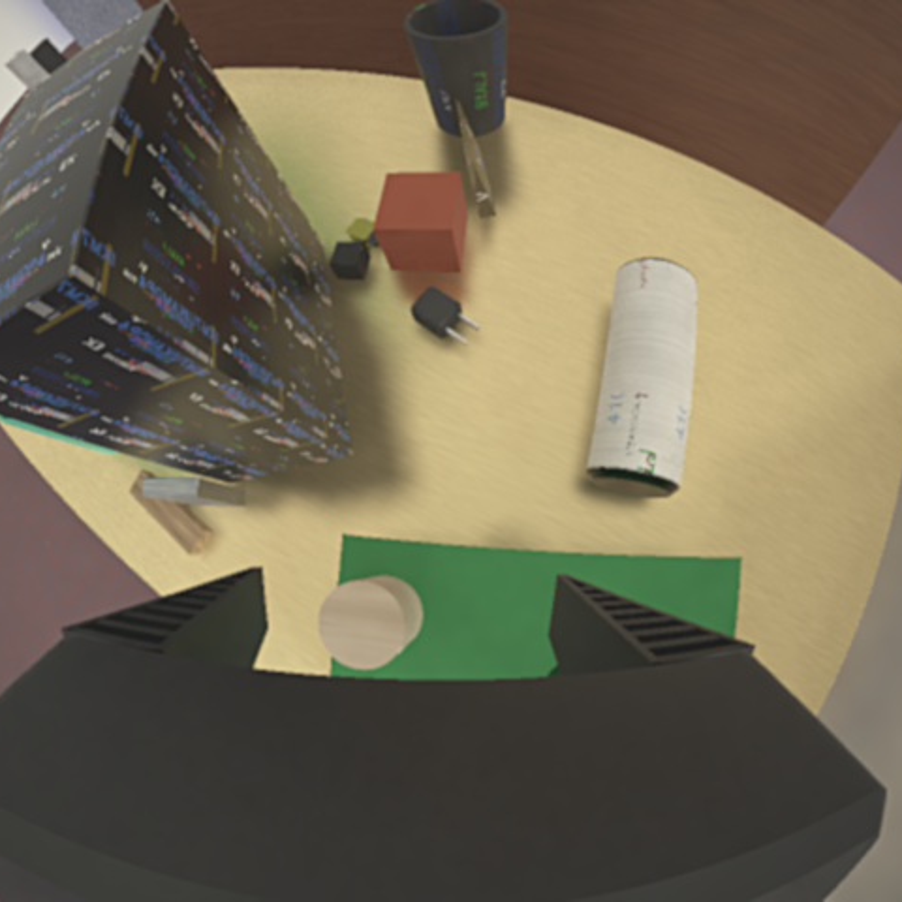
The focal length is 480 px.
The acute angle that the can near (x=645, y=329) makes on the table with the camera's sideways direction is 76 deg.
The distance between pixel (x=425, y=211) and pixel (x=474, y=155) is 7 centimeters.
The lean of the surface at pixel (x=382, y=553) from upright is 90 deg.
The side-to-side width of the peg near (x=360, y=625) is 4 centimeters.
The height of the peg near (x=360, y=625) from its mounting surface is 4 centimeters.
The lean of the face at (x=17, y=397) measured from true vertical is 0 deg.
